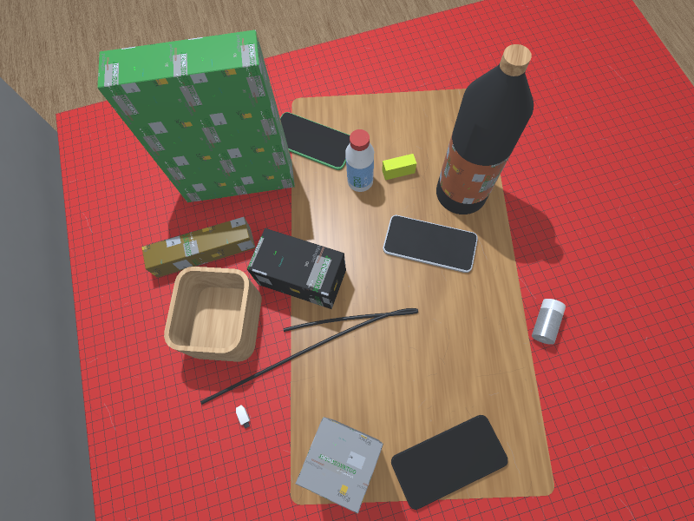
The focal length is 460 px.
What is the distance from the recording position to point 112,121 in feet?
2.879

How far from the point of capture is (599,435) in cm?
65.8

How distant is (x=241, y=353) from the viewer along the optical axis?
0.675 meters

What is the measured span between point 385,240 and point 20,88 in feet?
6.769

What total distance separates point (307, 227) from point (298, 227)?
0.59 inches

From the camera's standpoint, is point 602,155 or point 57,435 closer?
point 57,435

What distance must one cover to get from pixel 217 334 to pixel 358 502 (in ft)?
1.182

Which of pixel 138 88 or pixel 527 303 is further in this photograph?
pixel 527 303

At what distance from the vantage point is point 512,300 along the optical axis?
0.729 m

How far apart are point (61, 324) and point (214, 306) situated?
0.261 m

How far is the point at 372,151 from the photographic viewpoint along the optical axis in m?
0.722

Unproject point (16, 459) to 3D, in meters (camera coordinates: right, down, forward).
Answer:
(-0.416, 0.250, 0.579)

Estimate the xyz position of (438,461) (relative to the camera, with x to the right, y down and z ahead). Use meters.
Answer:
(0.128, 0.282, 0.646)

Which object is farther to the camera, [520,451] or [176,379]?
[176,379]

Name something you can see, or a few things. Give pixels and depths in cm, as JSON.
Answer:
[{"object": "box", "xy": [340, 464], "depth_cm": 48.0}, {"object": "phone", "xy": [448, 461], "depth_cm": 64.5}, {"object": "battery", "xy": [548, 321], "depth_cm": 68.3}]

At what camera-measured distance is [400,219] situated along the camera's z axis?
775 millimetres

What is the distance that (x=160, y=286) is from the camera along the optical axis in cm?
75.9

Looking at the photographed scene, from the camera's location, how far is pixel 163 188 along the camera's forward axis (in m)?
0.823
